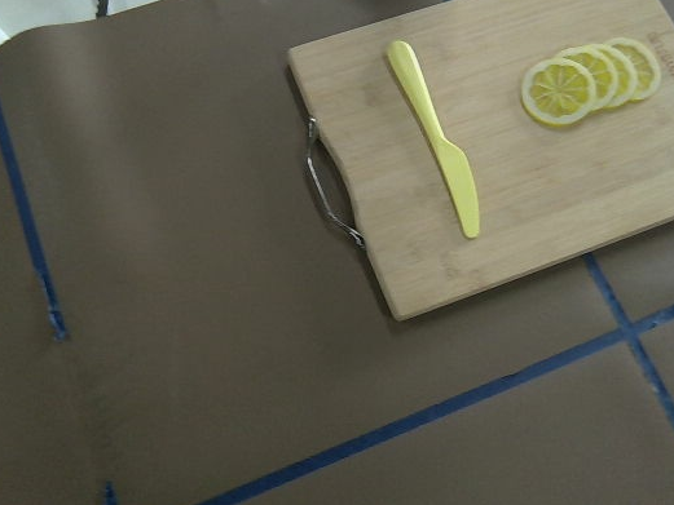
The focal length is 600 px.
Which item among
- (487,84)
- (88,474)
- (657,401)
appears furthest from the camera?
(487,84)

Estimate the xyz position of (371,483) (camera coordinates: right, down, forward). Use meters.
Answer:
(0.025, 0.163, 0.429)

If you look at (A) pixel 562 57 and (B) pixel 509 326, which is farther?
(A) pixel 562 57

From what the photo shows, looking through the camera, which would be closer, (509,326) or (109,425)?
(109,425)

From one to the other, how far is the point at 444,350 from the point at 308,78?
244mm

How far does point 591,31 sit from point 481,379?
313mm

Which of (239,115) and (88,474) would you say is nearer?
(88,474)

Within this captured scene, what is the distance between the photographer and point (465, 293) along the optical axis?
453 mm

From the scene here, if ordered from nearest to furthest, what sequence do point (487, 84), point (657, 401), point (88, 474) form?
point (88, 474), point (657, 401), point (487, 84)

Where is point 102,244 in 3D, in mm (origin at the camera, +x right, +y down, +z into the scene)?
(-181, -6, 464)

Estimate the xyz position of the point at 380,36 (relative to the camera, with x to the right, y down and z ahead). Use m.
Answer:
(0.037, -0.183, 0.504)

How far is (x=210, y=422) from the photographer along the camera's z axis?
0.435 metres

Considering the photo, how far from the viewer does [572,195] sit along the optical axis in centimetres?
47.6

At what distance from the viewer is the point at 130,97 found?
0.496 meters

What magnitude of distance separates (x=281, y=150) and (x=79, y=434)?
260mm

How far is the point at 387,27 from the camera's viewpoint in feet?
1.660

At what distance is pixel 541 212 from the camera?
472 mm

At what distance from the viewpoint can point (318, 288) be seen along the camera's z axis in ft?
1.518

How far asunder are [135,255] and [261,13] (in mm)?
238

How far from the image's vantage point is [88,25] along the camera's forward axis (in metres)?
0.511

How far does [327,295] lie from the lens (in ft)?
1.515

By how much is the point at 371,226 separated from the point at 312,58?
15.3 cm

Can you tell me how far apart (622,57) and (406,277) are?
267mm
